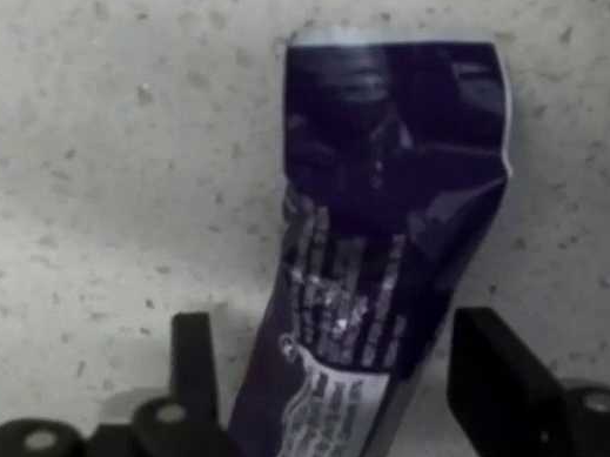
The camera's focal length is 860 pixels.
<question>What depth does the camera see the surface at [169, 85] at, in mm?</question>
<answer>The depth is 158 millimeters.</answer>
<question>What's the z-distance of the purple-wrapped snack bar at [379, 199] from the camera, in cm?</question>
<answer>Roughly 15 centimeters.</answer>
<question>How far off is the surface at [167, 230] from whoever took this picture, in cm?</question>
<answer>Around 17 centimeters.</answer>
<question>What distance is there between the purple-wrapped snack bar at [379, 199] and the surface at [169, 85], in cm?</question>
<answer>Best guess: 4 centimeters.</answer>
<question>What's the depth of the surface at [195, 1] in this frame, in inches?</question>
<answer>6 inches or so.</answer>
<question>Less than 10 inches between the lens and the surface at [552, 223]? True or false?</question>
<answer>true</answer>
